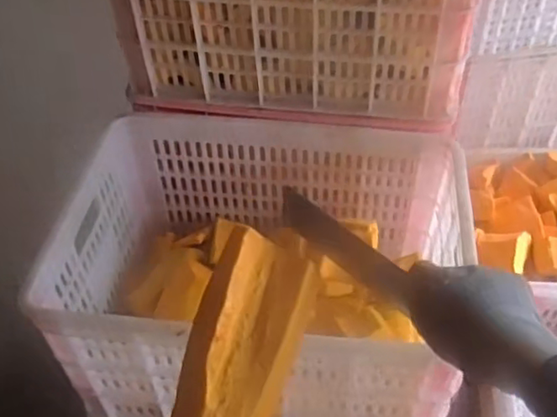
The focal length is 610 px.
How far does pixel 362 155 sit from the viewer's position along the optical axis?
88.2cm

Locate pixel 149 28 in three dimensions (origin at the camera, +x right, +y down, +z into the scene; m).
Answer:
(-0.171, -0.243, 0.829)

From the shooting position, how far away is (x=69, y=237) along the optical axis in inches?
29.90

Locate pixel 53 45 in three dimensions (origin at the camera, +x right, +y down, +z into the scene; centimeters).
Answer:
(-85.4, -62.3, 237.4)

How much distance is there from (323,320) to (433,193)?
249 mm

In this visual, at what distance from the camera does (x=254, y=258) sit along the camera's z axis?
1.735ft

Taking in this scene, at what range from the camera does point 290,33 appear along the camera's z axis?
80.9cm

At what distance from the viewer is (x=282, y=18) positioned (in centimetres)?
79.2

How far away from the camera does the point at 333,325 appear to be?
0.88 m

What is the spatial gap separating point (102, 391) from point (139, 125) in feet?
1.18

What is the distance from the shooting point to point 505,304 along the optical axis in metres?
0.46

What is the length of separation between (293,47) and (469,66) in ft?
1.47

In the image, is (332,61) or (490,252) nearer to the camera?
(332,61)

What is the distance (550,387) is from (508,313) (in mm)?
71

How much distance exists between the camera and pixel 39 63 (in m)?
2.32

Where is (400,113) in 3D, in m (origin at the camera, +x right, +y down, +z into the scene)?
(0.177, -0.138, 0.875)

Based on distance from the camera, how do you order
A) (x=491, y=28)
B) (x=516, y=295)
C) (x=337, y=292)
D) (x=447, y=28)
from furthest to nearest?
1. (x=491, y=28)
2. (x=337, y=292)
3. (x=447, y=28)
4. (x=516, y=295)

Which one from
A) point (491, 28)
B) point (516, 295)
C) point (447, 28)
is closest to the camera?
point (516, 295)

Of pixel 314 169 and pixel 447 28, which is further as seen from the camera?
pixel 314 169

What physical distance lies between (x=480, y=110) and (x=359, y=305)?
21.27 inches

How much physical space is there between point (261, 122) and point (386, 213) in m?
0.25

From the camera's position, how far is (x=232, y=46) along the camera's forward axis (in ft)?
2.74

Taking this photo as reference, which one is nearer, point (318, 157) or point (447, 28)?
point (447, 28)
